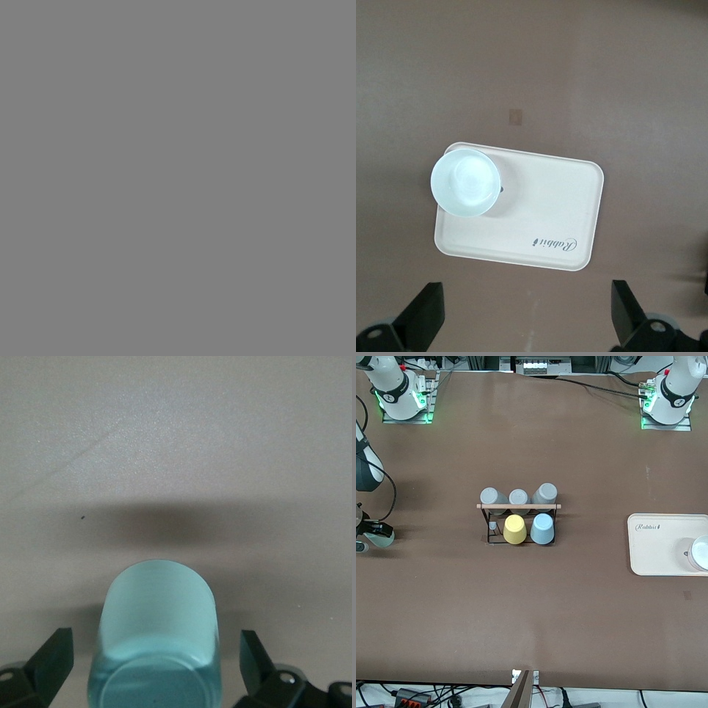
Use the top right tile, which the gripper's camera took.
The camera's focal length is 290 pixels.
Compute the depth of the tray at (544, 220) in camera coordinates. Answer in millimetres. No need to be exact. Digits only. Answer: 561
Please check if the fingers are aligned to the tray at (544, 220) within 27 mm. Write 1 for yes and 0 for no. Answer: 0
Does the end effector need a leftward or rightward shift to align with the bowl at (465, 182)? Answer: left
How far in the gripper's pointing direction does the bowl at (465, 182) lie beyond the fingertips in millimetres? No need to be exact. Digits only. Answer: 366
